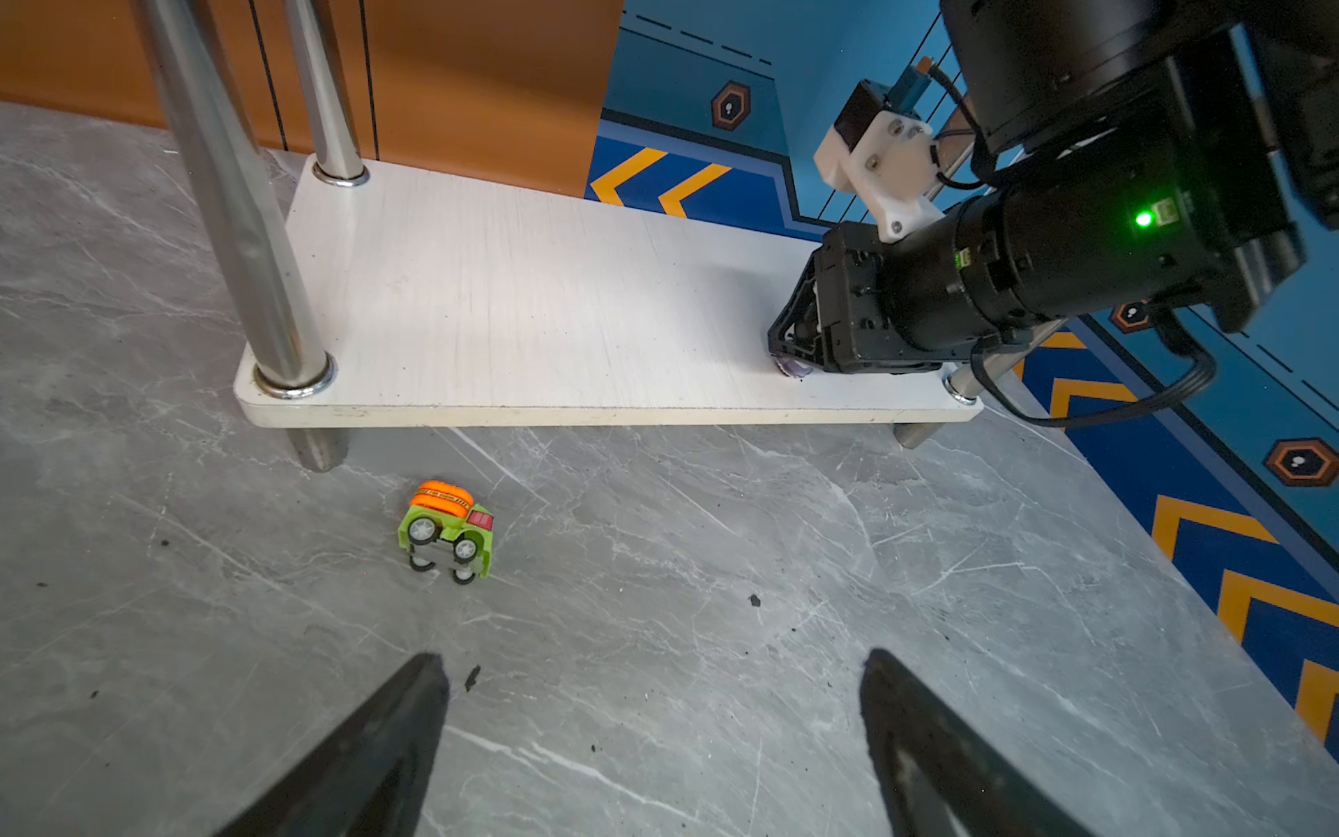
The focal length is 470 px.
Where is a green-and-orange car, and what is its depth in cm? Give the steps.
Location: (443, 524)
Edges: (403, 518), (491, 545)
Apparent size = √((491 − 403)² + (545 − 518)²) = 92 px
Actual size ≈ 4.5 cm
Depth = focal length × actual size / apparent size = 470 × 4.5 / 92 = 23.0 cm
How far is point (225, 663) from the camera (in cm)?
19.9
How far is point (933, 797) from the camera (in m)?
0.08
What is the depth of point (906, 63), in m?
0.51
